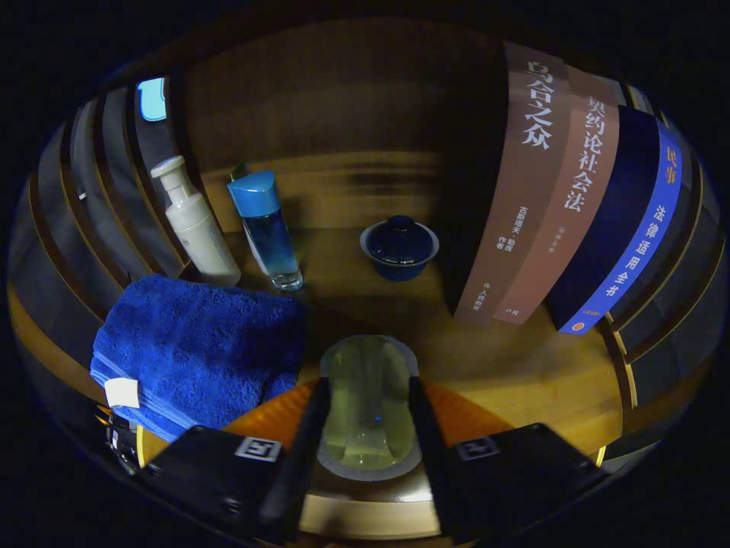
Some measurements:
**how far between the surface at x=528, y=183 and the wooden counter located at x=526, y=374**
17.6 cm.

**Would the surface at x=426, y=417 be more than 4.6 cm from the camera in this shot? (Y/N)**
Y.

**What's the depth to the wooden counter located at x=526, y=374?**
16.7 cm.

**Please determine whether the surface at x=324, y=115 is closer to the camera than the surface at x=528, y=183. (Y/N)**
N.

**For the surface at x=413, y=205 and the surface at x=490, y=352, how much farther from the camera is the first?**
11.3 cm.

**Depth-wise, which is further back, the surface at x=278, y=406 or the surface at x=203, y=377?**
The surface at x=203, y=377.

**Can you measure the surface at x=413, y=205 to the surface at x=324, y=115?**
16.9 cm.

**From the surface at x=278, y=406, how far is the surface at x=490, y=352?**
17.8 cm.

